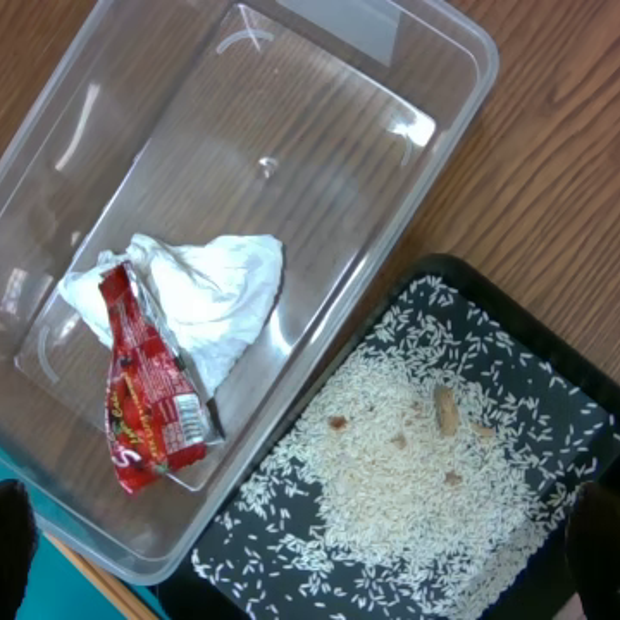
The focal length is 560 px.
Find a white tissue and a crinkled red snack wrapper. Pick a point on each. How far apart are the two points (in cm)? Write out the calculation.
White tissue: pixel (212, 281), depth ≈ 34.8 cm
Crinkled red snack wrapper: pixel (159, 424), depth ≈ 34.2 cm
Difference in the image plane ≈ 9.4 cm
Depth difference = 34.8 - 34.2 = 0.6 cm
Straight-line distance = √(difference in the image plane² + depth difference²) = √(9.4² + 0.6²) = 9.4 cm
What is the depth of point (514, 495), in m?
0.347
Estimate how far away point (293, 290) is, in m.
0.365
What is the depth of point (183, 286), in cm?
33.9
